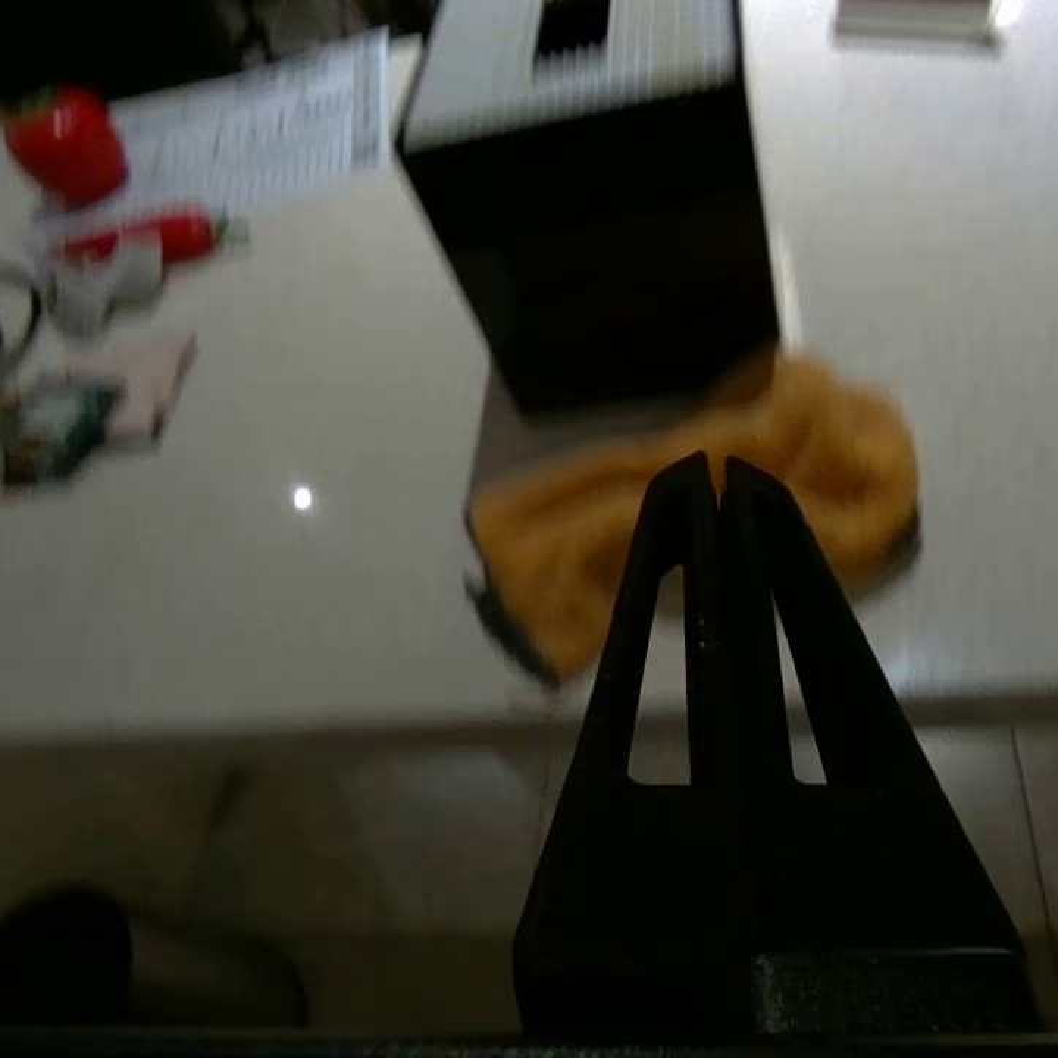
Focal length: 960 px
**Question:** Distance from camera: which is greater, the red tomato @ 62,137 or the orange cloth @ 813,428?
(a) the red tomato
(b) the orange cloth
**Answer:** a

